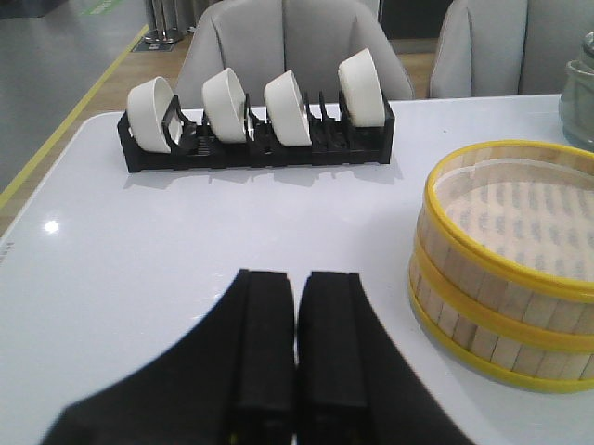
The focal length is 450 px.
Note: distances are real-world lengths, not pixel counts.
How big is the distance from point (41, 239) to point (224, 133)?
0.280m

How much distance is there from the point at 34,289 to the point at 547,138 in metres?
0.775

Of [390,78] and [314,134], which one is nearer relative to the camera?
[314,134]

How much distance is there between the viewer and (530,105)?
86.6 centimetres

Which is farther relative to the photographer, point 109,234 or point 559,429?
point 109,234

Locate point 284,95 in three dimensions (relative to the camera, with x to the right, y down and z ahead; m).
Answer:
(-0.019, -0.152, 0.651)

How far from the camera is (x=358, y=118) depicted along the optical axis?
672 millimetres

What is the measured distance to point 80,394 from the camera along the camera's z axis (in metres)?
0.404

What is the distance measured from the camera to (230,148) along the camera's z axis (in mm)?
699

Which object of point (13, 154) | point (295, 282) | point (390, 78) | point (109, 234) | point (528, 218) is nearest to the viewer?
point (528, 218)

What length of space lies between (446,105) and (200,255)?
57.3 centimetres

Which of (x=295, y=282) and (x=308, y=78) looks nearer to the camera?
(x=295, y=282)

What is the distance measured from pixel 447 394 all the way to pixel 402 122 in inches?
20.54

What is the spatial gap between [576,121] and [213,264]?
59.6 centimetres

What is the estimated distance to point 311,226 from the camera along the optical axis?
587mm

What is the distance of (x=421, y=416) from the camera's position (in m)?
0.070

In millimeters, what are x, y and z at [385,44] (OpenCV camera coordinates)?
(179, -323, 934)

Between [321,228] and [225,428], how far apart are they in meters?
0.521

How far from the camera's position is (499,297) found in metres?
0.361

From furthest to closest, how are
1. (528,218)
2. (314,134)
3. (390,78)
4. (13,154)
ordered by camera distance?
(13,154) > (390,78) > (314,134) > (528,218)

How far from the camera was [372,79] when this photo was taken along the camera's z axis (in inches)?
25.31

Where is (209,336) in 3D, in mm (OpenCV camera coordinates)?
(-17, 25, 86)

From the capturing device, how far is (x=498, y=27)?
1.000 m
